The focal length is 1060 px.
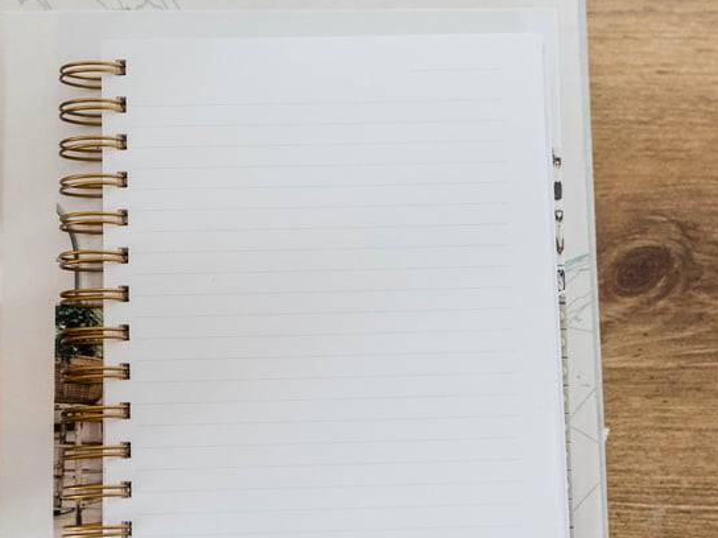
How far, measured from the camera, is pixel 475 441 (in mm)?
425

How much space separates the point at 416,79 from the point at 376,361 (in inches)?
4.6

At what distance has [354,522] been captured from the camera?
0.42 m

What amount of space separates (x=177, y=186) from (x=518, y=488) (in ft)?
0.60

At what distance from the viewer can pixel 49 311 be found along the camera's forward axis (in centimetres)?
44

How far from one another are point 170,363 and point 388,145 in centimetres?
13

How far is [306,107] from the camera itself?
44cm

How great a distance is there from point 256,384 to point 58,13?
0.18 m

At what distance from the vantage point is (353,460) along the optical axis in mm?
420

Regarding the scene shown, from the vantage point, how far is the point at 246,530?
410 millimetres

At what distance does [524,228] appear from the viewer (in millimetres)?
437

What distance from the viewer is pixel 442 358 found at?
43cm

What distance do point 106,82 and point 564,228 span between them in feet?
0.68

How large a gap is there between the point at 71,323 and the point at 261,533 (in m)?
0.12

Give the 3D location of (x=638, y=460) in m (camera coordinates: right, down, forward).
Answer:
(0.12, 0.09, 0.48)

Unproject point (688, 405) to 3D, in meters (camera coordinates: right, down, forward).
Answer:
(0.15, 0.06, 0.48)

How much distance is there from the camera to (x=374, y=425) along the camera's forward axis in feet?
1.39

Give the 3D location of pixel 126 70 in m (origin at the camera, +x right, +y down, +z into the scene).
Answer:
(-0.09, -0.08, 0.43)
